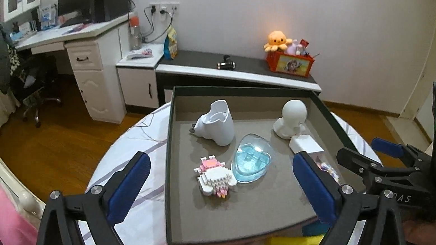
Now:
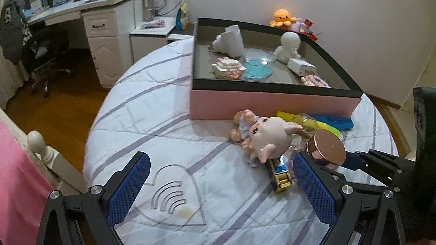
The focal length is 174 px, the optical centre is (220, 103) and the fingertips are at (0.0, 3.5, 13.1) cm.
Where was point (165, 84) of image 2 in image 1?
[140, 200]
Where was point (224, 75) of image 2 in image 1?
[209, 195]
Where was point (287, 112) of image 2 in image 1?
[283, 236]
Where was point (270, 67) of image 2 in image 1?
[268, 154]
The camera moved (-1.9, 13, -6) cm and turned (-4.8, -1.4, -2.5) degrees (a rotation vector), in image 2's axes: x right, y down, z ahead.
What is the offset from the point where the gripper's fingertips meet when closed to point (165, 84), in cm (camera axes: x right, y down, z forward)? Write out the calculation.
Match in image 1: (140, 200)
Lens distortion: too large to triangulate
Estimated depth ≈ 24.5 cm
Right of the camera ≈ -8.0 cm
Down from the camera ≈ -2.7 cm
Offset = (right, down, depth) − fingertips = (-8.0, -2.7, 24.5) − (0.0, 3.5, 13.1) = (-8.0, -6.2, 11.4) cm
Would the fingertips close on that exact spot? no
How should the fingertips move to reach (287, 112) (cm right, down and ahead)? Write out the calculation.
Match in image 1: (283, 236)
Lens distortion: too large to triangulate
Estimated depth ≈ 22.0 cm
Right of the camera ≈ 9.1 cm
Down from the camera ≈ 1.2 cm
Offset = (right, down, depth) − fingertips = (9.1, 1.2, 22.0) − (0.0, 3.5, 13.1) = (9.1, -2.3, 8.9) cm
Would the fingertips close on that exact spot? no
